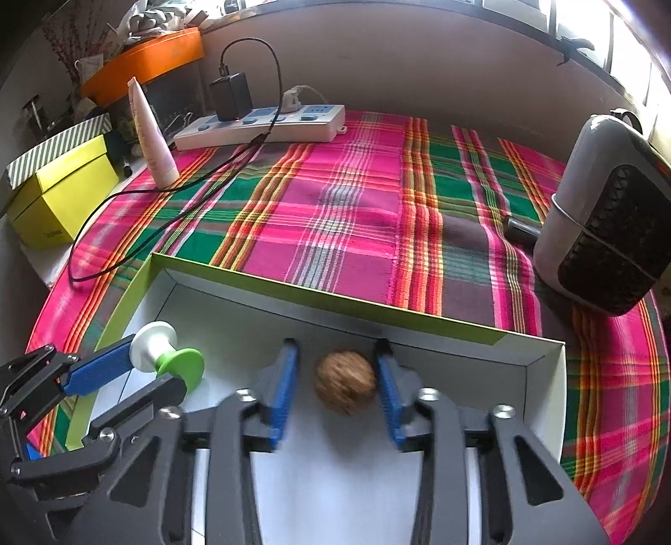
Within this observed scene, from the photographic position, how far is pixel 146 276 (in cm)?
13.4

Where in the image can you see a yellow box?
[63, 193]

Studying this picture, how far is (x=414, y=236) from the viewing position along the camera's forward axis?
17.4 cm

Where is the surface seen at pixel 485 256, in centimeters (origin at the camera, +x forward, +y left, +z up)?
(16.0, -10.8, 1.7)

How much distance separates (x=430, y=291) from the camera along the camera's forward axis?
0.149 meters

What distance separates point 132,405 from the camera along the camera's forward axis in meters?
0.072

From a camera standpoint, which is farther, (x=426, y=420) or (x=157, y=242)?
(x=157, y=242)

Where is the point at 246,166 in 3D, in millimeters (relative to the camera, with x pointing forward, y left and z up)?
(248, 93, 124)

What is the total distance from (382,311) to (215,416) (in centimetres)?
7.7

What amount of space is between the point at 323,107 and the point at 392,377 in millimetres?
325

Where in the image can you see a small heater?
[607,218]

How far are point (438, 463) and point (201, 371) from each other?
12.3 cm

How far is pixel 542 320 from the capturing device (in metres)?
0.130

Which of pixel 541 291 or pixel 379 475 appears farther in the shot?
pixel 541 291

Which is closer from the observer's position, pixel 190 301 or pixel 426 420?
pixel 426 420

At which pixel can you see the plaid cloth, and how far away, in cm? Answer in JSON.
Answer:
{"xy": [335, 209], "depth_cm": 19.5}

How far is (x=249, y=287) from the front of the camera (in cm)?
12.7

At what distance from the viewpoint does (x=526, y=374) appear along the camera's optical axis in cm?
10.9

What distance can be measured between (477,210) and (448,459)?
0.200 meters

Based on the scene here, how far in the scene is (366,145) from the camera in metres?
0.258
